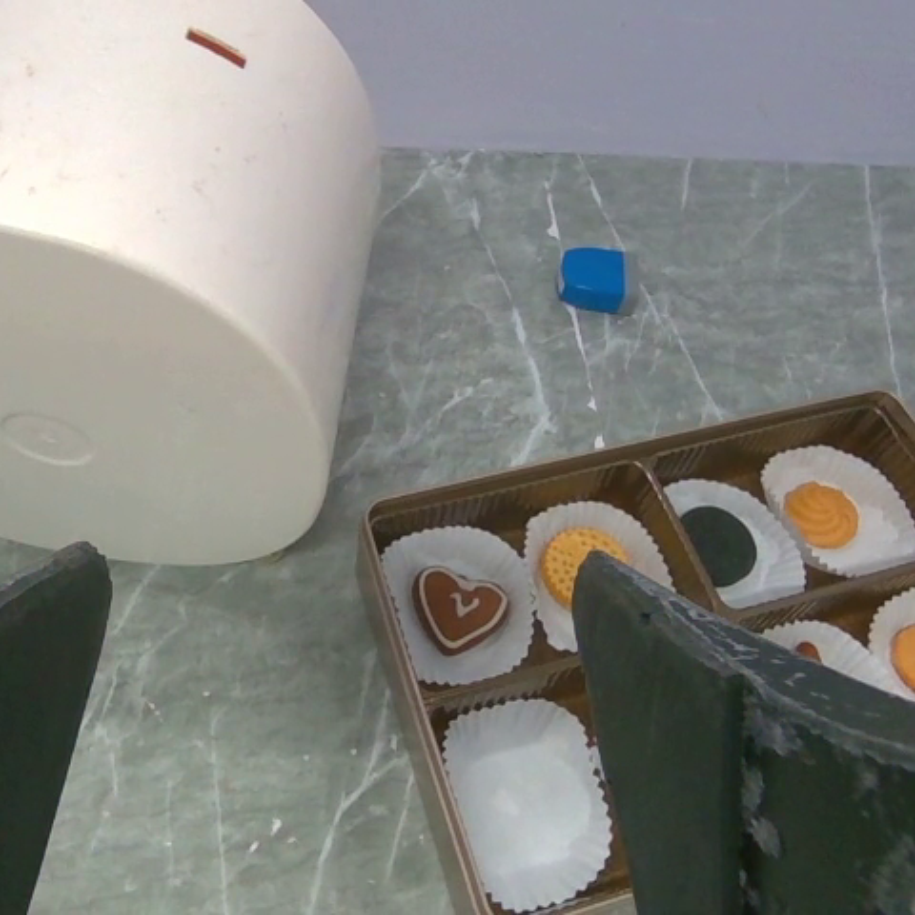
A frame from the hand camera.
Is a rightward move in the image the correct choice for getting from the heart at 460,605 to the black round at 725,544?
yes

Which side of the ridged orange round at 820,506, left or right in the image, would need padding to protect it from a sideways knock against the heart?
left

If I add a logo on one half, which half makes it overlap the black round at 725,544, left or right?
right

